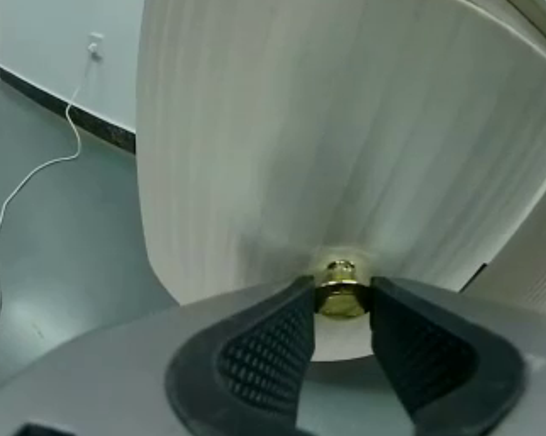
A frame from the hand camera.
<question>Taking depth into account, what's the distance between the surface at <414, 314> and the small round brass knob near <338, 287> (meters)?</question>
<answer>0.036 meters</answer>
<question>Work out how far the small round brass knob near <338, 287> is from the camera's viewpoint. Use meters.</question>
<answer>0.111 meters</answer>
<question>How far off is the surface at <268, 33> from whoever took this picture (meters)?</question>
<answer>0.079 meters</answer>
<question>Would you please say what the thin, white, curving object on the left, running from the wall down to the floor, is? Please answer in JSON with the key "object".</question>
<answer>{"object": "power cord"}</answer>
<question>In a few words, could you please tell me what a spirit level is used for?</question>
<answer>Checking whether surfaces are level</answer>
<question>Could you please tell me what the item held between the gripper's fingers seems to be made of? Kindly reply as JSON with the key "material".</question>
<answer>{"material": "shiny, gold-coloured metal"}</answer>
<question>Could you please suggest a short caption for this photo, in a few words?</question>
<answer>Robot gripper grasping a brass-coloured knob</answer>
